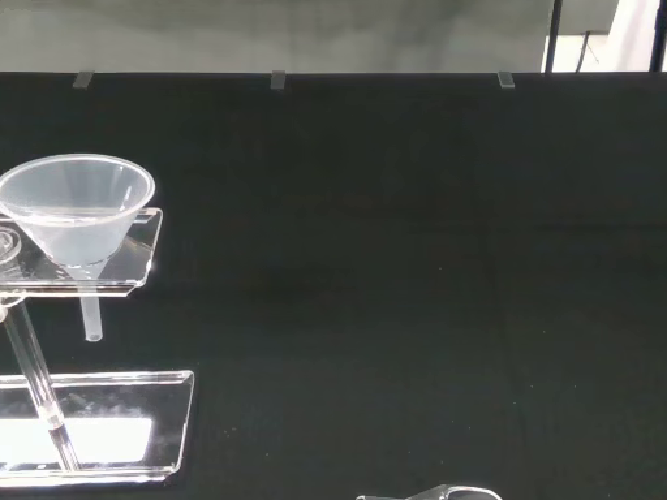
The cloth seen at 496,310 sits 70.6 centimetres from the camera.
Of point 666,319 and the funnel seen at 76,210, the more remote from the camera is point 666,319.
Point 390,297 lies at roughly 72.1 centimetres from the camera.
